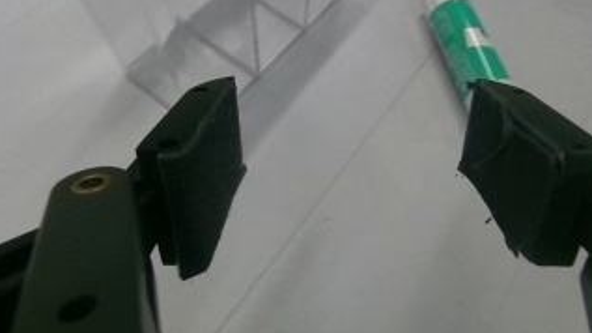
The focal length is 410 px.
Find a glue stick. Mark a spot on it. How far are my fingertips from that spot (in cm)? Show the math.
Where the fingertips would meet: pixel (344, 128), depth ≈ 10.8 cm
Glue stick: pixel (464, 49), depth ≈ 21.0 cm
Ahead = object depth − fingertip depth = 21.0 − 10.8 = 10.2 cm
Right of the fingertips ≈ 6.6 cm
Down from the fingertips ≈ -4.6 cm
Distance = √(ahead² + right² + down²) = √(10.2² + 6.6² + (-4.6)²) = 13.0 cm
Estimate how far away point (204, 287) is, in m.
0.169
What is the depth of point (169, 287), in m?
0.168
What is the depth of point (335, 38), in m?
0.234
